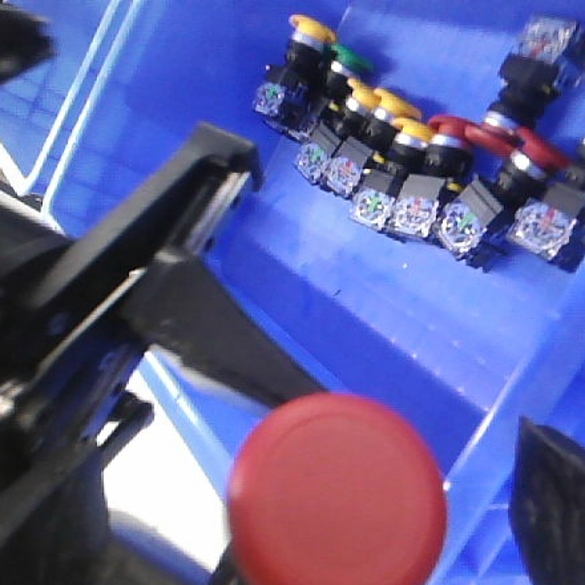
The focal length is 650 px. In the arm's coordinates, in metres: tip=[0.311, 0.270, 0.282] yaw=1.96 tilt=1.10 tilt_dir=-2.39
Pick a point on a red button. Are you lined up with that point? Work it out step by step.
Red button: pixel (339, 505)
Going straight down, the gripper lands at: (312, 483)
Offset right in the picture ≈ 0.011 m
Offset up in the picture ≈ -0.009 m
Picture right, in the arm's axes = (cos(yaw), sin(yaw)) = (cos(1.96), sin(1.96)) = (-0.379, 0.925)
Picture up, in the arm's axes = (-sin(yaw), cos(yaw)) = (-0.925, -0.379)
Move = offset right × picture right + offset up × picture up = 0.011 × (-0.379, 0.925) + (-0.009) × (-0.925, -0.379) = (0.004, 0.014) m
Target = tip + move = (0.311, 0.270) + (0.004, 0.014) = (0.315, 0.284) m
Length of the move = √(0.004² + 0.014²) = 0.015 m
Lined up (within 0.02 m)? 0.015 < 0.02, so yes
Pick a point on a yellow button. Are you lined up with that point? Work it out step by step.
Yellow button: pixel (392, 103)
Going straight down, the gripper lands at: (312, 483)
Offset right in the picture ≈ -0.045 m, after correcting for the viewing angle (in raw pixels, the point is right of the landing spot)
Offset up in the picture ≈ 0.323 m
Picture right, in the arm's axes = (cos(yaw), sin(yaw)) = (cos(1.96), sin(1.96)) = (-0.379, 0.925)
Picture up, in the arm's axes = (-sin(yaw), cos(yaw)) = (-0.925, -0.379)
Move = offset right × picture right + offset up × picture up = -0.045 × (-0.379, 0.925) + 0.323 × (-0.925, -0.379) = (-0.282, -0.164) m
Target = tip + move = (0.311, 0.270) + (-0.282, -0.164) = (0.029, 0.106) m
Length of the move = √((-0.282)² + (-0.164)²) = 0.326 m
Lined up (within 0.02 m)? 0.326 ≥ 0.02, so no
